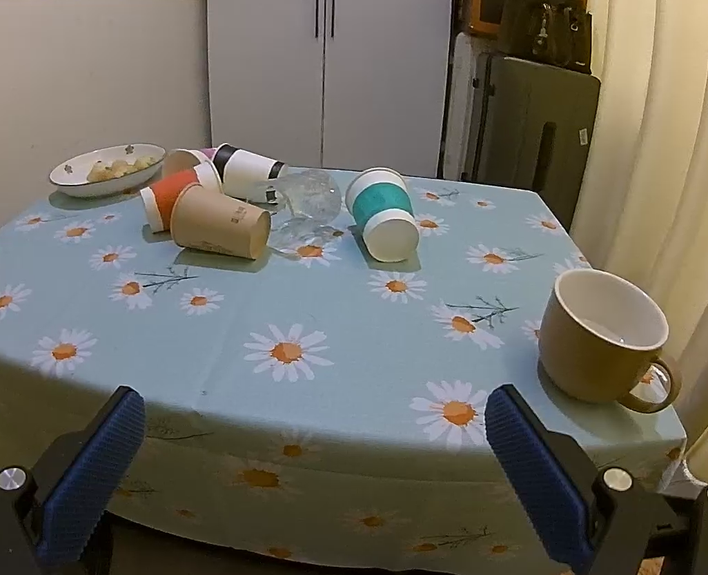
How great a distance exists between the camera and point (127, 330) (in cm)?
31.8

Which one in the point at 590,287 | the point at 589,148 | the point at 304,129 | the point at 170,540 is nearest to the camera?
the point at 590,287

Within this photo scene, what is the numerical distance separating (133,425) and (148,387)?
0.651 feet

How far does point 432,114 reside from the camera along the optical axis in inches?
64.93

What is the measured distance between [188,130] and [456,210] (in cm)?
142.6

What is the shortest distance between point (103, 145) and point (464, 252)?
1106mm

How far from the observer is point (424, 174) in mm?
1794

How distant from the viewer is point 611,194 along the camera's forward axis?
1.146m

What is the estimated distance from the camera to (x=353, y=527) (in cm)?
31.9

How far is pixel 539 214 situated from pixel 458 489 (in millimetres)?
452

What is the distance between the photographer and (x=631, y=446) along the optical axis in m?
0.250

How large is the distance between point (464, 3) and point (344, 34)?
498mm

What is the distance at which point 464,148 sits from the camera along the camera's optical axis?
1480 mm

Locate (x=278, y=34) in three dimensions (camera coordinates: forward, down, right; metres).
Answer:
(1.496, -1.033, -0.289)

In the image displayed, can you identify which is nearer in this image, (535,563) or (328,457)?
(328,457)

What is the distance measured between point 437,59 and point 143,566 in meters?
1.817

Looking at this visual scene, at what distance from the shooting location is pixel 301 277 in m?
0.407

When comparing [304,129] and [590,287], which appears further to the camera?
[304,129]

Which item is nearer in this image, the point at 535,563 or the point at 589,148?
the point at 535,563

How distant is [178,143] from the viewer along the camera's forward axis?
60.55 inches

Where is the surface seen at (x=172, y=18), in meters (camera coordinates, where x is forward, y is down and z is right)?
(1.252, -1.012, -0.660)

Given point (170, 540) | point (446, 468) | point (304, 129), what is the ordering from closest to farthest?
point (446, 468) < point (170, 540) < point (304, 129)

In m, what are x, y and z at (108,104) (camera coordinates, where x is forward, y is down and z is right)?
(1.025, -0.547, -0.721)
